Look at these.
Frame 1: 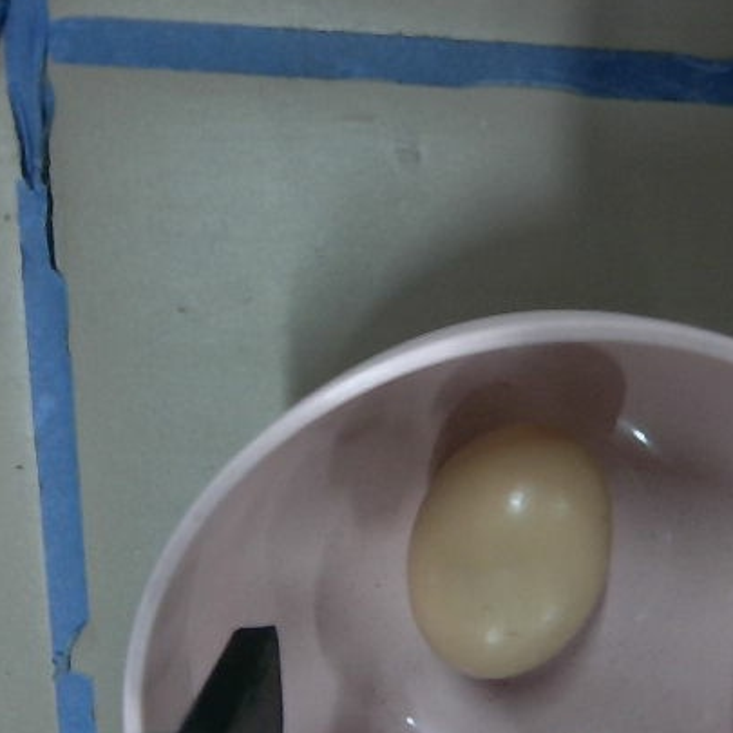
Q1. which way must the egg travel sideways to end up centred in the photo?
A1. left

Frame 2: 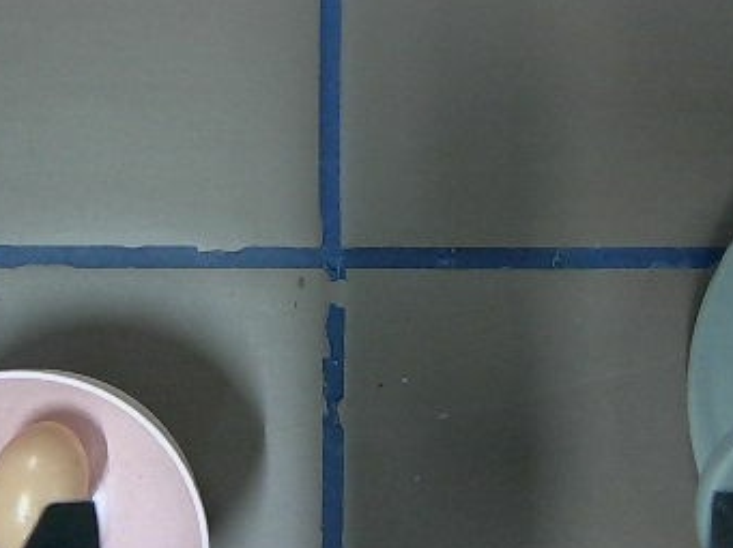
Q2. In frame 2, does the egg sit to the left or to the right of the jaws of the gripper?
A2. left

